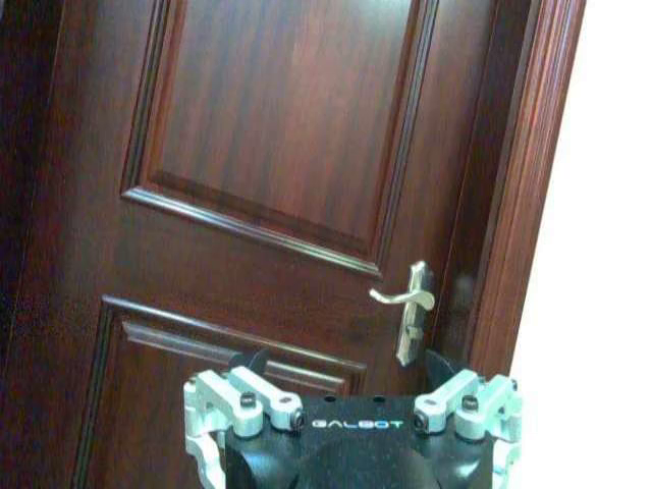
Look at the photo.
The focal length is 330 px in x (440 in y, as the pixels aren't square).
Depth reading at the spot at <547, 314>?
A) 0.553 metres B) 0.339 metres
A

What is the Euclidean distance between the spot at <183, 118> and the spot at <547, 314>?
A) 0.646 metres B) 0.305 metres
A

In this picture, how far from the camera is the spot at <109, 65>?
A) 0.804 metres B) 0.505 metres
B

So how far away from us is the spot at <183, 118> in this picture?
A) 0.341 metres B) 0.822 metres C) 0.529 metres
C

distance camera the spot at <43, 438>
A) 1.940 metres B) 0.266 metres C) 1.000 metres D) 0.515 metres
D

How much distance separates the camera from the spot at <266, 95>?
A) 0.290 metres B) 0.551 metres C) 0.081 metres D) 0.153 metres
B

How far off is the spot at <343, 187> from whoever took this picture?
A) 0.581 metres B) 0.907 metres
A

